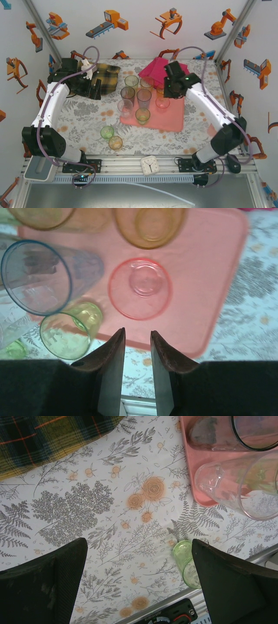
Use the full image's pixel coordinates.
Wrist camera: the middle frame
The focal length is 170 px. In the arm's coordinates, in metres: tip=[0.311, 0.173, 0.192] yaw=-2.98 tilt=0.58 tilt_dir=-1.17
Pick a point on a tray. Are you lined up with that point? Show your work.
Tray: pixel (208, 273)
Going straight down, the gripper lands at: (154, 293)
Error right in the image ~ 0.092 m
Error up in the image ~ 0.038 m
Image right, in the arm's axes = (cos(yaw), sin(yaw)) = (cos(-2.98), sin(-2.98)) = (-0.987, -0.161)
Image up, in the arm's axes = (-sin(yaw), cos(yaw)) = (0.161, -0.987)
Move = error right * image right + error up * image up = 0.092 * (-0.987, -0.161) + 0.038 * (0.161, -0.987) = (-0.085, -0.052) m
Target = tip + move = (0.311, 0.173) + (-0.085, -0.052) = (0.226, 0.121) m
Length of the move = sqrt((-0.085)**2 + (-0.052)**2) = 0.100 m
Lined up (within 0.02 m)? 0.100 >= 0.02, so no
